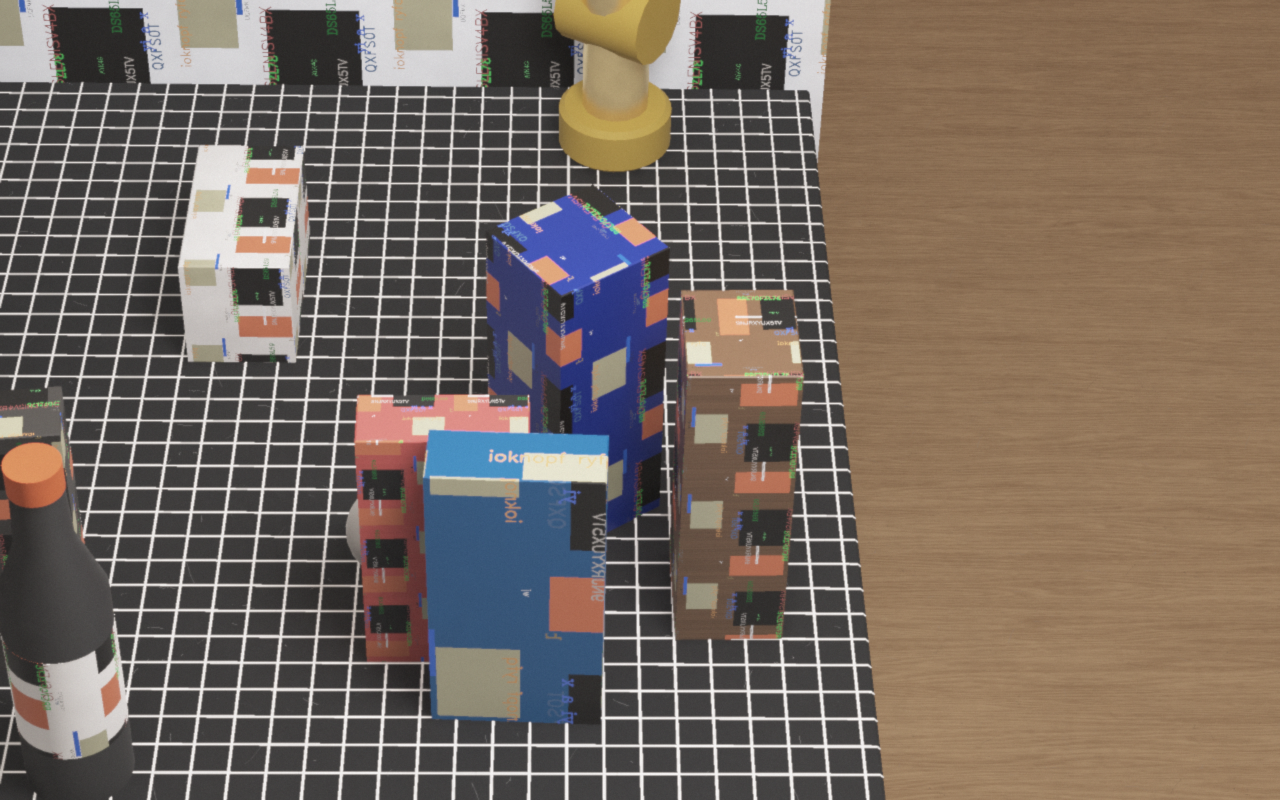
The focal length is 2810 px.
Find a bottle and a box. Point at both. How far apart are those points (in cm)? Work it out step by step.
Bottle: pixel (60, 641), depth ≈ 146.5 cm
Box: pixel (584, 333), depth ≈ 160.3 cm
Offset in the image plane ≈ 31.6 cm
Depth offset = 160.3 - 146.5 = 13.8 cm
Straight-line distance = √(offset in the image plane² + depth offset²) = √(31.6² + 13.8²) = 34.5 cm
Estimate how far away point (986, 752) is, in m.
2.829
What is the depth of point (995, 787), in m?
2.795
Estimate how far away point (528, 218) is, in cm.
162.4
